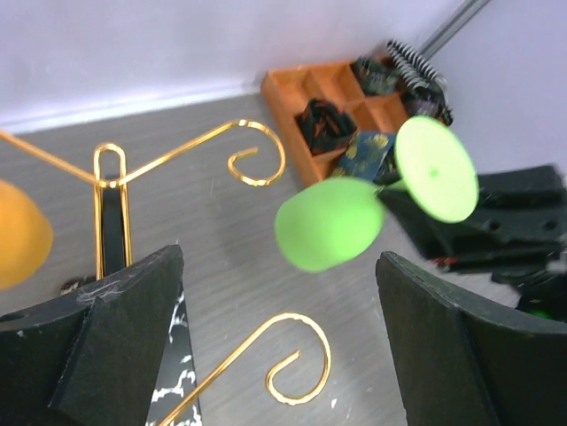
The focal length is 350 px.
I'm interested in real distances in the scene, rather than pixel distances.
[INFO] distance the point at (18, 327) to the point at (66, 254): 44 centimeters.
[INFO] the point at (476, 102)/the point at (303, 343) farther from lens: The point at (476, 102).
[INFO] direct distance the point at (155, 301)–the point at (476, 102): 84 centimeters.
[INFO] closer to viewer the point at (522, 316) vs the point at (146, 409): The point at (522, 316).
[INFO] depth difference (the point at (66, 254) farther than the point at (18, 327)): 37 centimeters.
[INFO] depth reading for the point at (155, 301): 12 centimeters.
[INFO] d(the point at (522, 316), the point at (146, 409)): 11 centimeters.
